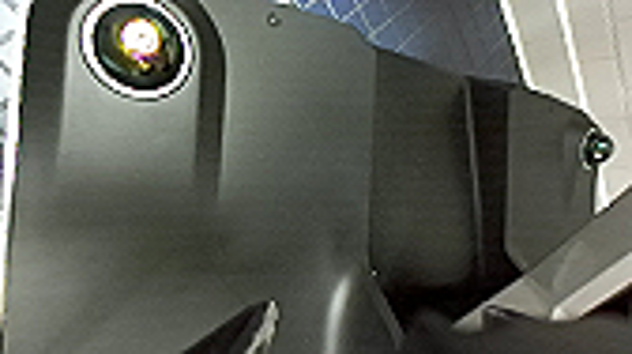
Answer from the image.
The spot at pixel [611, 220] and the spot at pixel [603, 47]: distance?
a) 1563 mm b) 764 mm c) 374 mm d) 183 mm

b

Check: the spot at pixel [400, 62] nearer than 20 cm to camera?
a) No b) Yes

a

